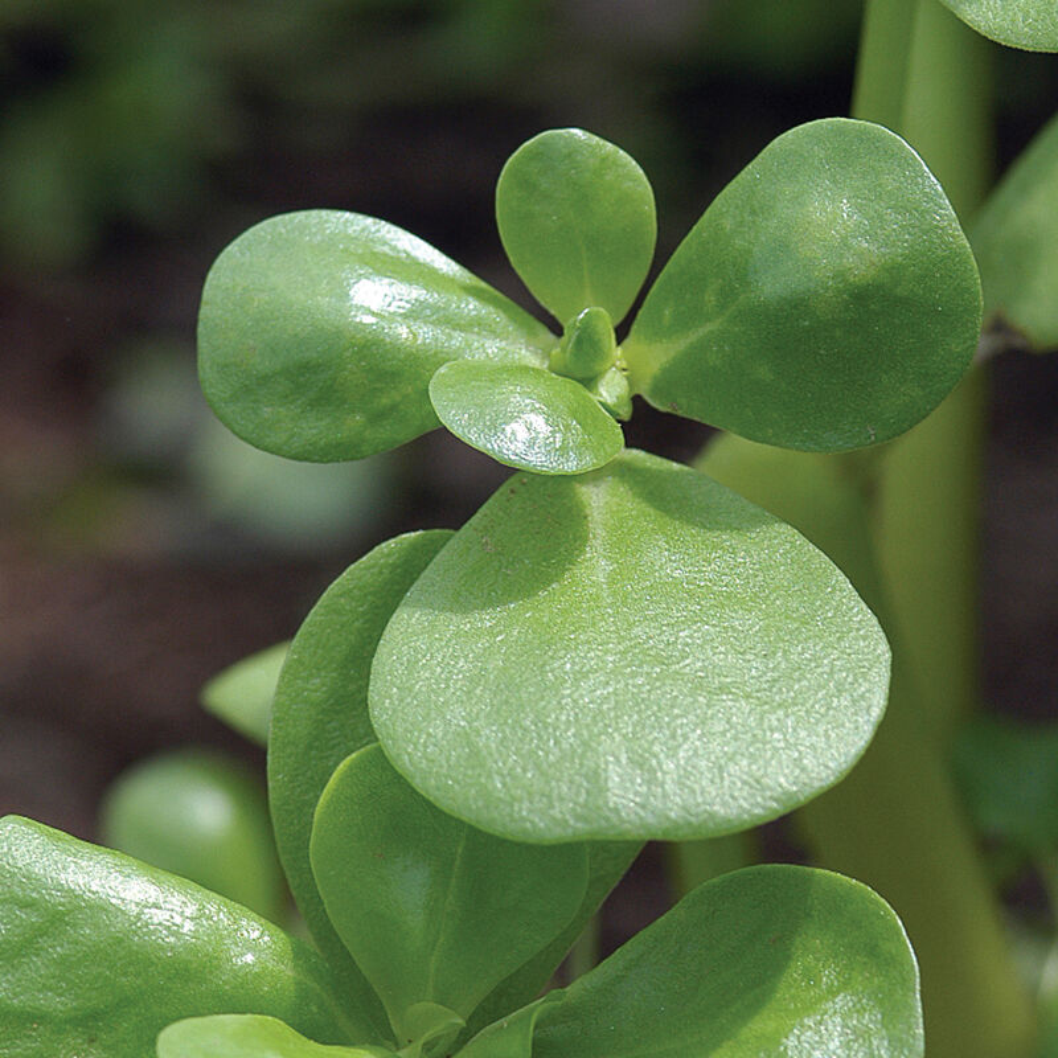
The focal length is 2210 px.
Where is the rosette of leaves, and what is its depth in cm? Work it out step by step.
Pixel: (602, 537)
Opposite edges: (538, 839), (644, 177)
Span in pixels = √((644 − 538)² + (839 − 177)²) = 670 px
Real span ≈ 2.7 cm
Depth = focal length × real span / span in pixels = 2210 × 2.7 / 670 = 8.9 cm
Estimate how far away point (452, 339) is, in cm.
9.9
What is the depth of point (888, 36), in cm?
11.5
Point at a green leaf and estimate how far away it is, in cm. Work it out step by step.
Pixel: (624, 661)
Opposite edges: (374, 673), (886, 653)
Span in pixels = √((886 − 374)² + (673 − 653)²) = 512 px
Real span ≈ 2.0 cm
Depth = focal length × real span / span in pixels = 2210 × 2.0 / 512 = 8.6 cm
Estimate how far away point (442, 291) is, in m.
0.099
